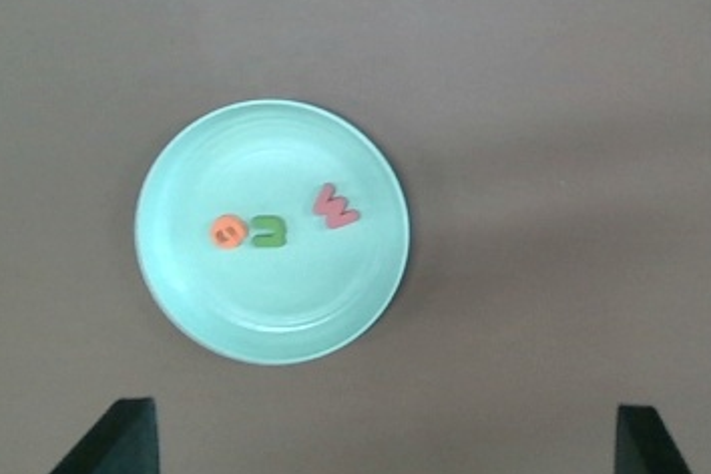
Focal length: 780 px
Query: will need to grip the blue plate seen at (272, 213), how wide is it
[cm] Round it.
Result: 20 centimetres.
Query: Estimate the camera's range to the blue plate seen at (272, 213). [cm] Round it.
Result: 58 centimetres.
